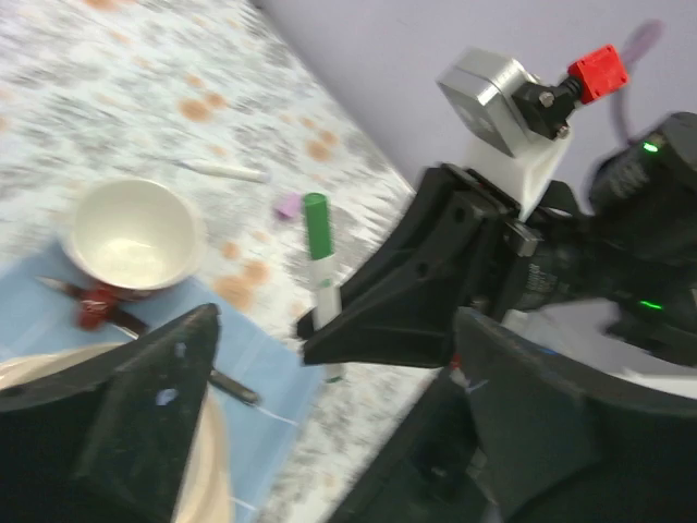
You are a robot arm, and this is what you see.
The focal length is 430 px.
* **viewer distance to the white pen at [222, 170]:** 540 mm
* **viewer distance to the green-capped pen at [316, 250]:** 214 mm
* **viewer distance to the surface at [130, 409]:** 87 mm
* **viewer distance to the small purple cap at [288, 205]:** 567 mm
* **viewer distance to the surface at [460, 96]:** 202 mm
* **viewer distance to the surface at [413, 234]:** 244 mm
